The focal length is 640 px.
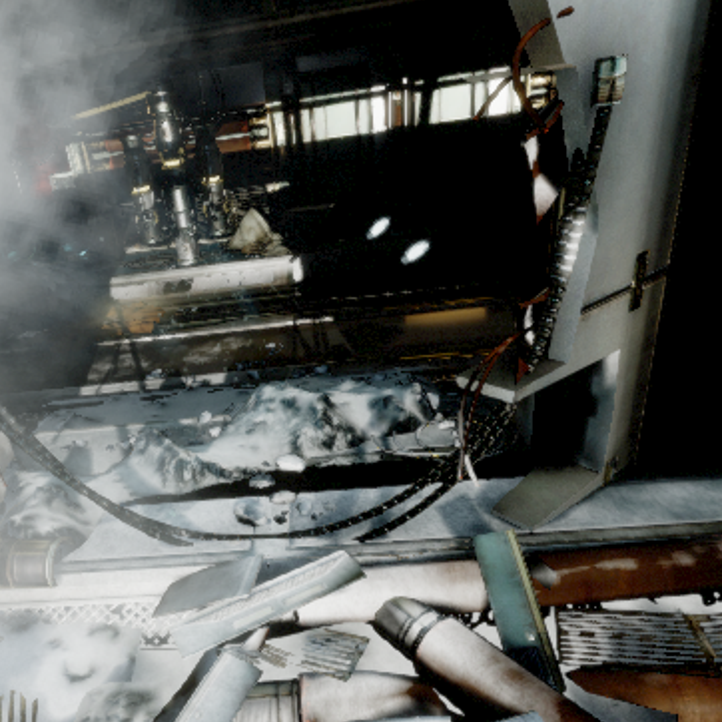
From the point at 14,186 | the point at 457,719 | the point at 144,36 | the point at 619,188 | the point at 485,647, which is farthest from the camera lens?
the point at 14,186

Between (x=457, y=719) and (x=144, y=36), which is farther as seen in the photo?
(x=144, y=36)

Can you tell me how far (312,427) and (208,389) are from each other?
8.15ft

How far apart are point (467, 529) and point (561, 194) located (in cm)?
180

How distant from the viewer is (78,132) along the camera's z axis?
10611 millimetres

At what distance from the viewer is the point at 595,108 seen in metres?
2.70

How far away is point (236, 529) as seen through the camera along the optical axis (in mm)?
3426

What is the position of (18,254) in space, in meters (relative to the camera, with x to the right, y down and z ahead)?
(-6.64, -2.07, 11.78)

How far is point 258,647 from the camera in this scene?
265 cm

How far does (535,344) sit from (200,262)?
799cm

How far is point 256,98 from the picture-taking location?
1074cm

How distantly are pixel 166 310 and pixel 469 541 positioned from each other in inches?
283

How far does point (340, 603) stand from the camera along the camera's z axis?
292 centimetres

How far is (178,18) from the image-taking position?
29.5 feet

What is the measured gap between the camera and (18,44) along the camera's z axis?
8.84 meters

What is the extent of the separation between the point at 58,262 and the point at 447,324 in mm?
7528

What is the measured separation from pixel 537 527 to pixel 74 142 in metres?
10.4

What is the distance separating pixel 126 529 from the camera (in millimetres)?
3456

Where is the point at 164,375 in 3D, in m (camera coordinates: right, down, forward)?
(-2.19, 0.17, 6.84)

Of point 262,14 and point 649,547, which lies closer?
point 649,547

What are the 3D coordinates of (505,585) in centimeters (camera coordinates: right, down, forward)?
(64, 103, 295)

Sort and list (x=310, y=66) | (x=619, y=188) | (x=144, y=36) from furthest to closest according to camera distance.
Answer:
(x=310, y=66) > (x=144, y=36) > (x=619, y=188)

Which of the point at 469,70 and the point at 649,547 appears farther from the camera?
the point at 469,70
